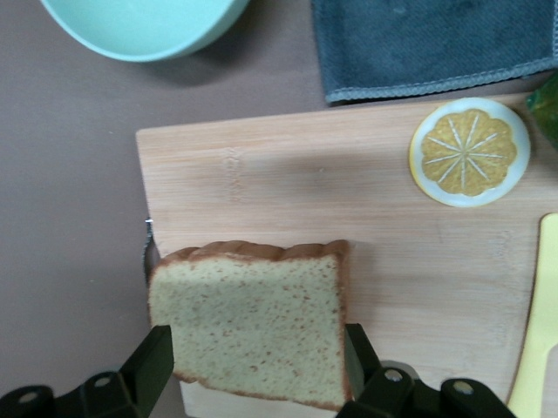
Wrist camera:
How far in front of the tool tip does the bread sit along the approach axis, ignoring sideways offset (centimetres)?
about 5.7 centimetres
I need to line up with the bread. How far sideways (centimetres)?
left: 0.6 centimetres
